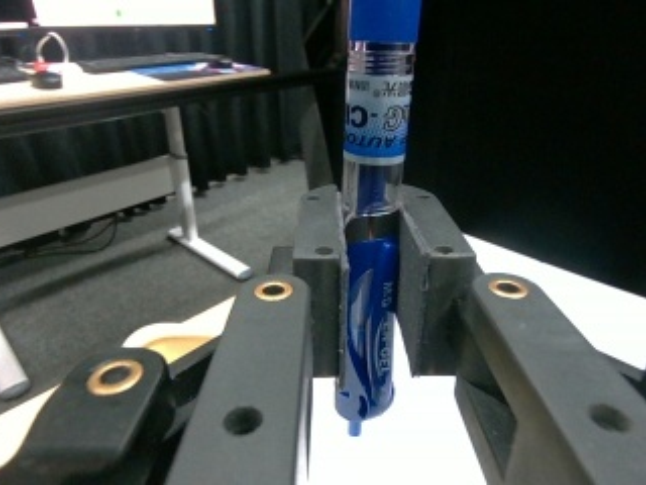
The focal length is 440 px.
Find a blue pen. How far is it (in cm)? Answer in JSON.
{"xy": [390, 41], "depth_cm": 7.0}
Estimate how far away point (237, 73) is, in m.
1.26
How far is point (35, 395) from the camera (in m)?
1.15
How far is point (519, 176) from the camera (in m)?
0.98
